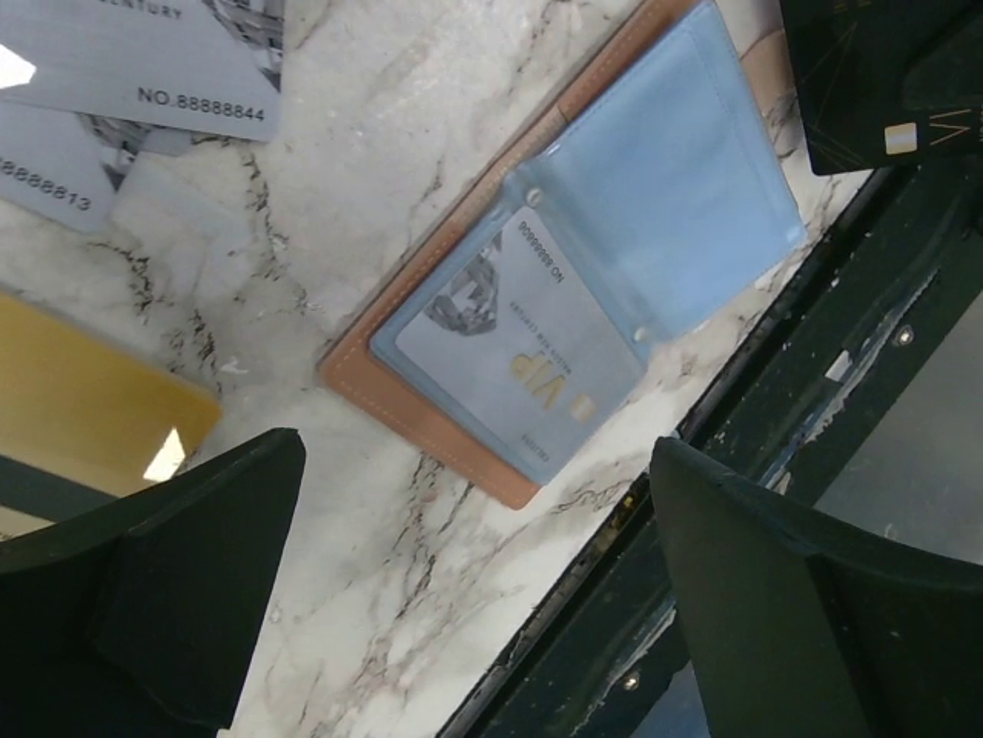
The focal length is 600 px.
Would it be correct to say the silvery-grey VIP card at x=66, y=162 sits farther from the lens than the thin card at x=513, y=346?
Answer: no
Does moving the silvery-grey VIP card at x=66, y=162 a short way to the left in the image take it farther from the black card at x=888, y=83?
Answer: yes
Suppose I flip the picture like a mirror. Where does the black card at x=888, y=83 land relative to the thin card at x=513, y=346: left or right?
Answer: left
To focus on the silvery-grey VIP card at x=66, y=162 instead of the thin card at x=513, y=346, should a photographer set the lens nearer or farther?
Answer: nearer
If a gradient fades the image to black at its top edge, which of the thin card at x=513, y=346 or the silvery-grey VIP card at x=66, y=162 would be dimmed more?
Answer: the silvery-grey VIP card
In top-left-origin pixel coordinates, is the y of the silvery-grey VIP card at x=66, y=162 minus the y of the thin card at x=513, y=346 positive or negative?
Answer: negative
